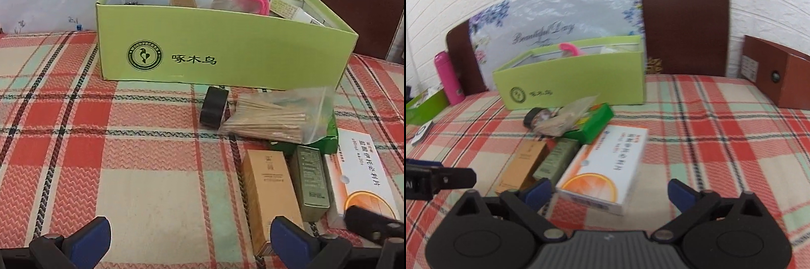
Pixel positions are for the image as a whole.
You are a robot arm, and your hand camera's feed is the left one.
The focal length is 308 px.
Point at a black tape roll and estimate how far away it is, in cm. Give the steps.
Pixel: (214, 111)
Edge pixels: (211, 129), (221, 86)
Apparent size = sqrt((221 - 211)**2 + (129 - 86)**2) = 44 px
Physical size ~ 4.1 cm
Depth = focal length * physical size / apparent size = 308 * 4.1 / 44 = 28.7 cm
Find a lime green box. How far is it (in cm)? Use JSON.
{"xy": [223, 60], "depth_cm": 31.1}
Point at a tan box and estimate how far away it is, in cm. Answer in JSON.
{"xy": [270, 193], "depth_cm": 20.8}
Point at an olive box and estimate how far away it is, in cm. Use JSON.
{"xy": [311, 182], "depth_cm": 22.2}
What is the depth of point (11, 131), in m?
0.253
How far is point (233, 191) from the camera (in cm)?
23.6
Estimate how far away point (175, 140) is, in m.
0.269
